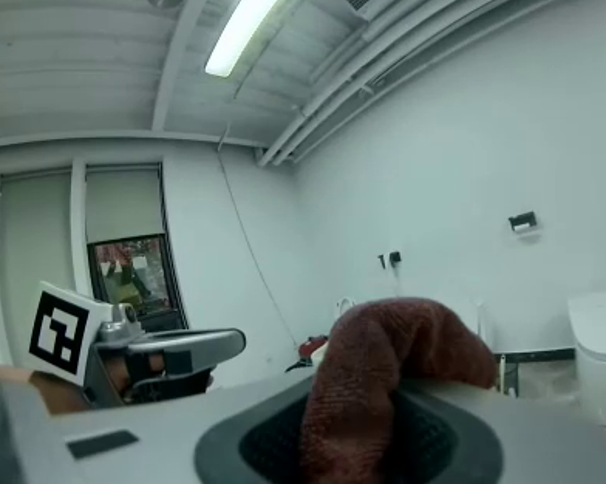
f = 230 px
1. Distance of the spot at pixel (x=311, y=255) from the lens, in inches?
113.6 in.
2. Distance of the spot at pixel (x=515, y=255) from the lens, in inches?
46.6 in.
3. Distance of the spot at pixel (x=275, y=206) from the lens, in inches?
110.3 in.
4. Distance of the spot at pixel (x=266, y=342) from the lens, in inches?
91.1 in.
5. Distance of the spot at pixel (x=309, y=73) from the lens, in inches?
77.9 in.
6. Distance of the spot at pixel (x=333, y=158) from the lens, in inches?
98.7 in.
